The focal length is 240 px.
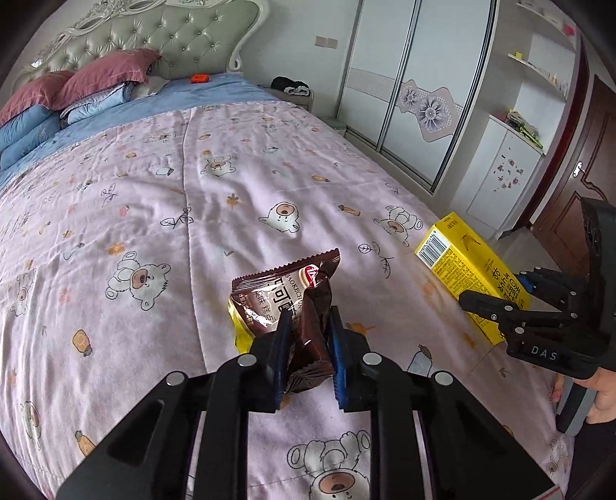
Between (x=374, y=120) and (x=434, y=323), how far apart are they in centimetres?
176.3

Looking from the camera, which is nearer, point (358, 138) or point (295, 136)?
point (295, 136)

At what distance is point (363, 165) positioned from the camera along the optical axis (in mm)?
333

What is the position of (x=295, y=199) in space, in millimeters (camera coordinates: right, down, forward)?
(-14, -57, 230)

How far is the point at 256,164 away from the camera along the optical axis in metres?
0.28

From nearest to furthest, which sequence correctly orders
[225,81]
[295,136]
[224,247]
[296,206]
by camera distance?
1. [224,247]
2. [296,206]
3. [295,136]
4. [225,81]

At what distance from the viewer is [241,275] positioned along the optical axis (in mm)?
164

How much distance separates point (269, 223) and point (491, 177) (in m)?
1.46

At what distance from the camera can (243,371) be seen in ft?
0.23

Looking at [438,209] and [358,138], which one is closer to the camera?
[438,209]

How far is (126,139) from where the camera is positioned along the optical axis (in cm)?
31.5

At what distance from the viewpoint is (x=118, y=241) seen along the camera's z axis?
0.532 feet

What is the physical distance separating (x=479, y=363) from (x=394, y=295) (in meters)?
0.09

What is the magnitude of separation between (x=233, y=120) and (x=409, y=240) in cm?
39.4

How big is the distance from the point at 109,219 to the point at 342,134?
1964 mm

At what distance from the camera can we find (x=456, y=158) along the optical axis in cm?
105.5

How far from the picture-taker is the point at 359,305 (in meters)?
0.16

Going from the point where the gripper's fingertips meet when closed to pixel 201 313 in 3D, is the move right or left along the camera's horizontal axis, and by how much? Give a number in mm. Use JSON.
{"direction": "left", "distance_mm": 69}

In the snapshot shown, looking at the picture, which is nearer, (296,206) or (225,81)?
(296,206)

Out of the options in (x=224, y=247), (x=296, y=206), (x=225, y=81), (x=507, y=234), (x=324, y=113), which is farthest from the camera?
(x=324, y=113)

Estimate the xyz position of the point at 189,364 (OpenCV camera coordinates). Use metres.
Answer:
(-0.069, 0.062, 0.114)

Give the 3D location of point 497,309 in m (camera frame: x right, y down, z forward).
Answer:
(0.140, 0.039, 0.132)

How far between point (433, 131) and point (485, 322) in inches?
54.44

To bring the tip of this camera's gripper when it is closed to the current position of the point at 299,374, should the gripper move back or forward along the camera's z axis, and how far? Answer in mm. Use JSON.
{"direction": "back", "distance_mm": 36}

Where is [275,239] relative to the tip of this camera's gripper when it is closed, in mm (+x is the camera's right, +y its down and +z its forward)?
(-28, -49, 62)

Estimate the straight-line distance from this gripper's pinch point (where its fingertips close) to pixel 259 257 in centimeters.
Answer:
7.0

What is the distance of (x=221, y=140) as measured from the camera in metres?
0.32
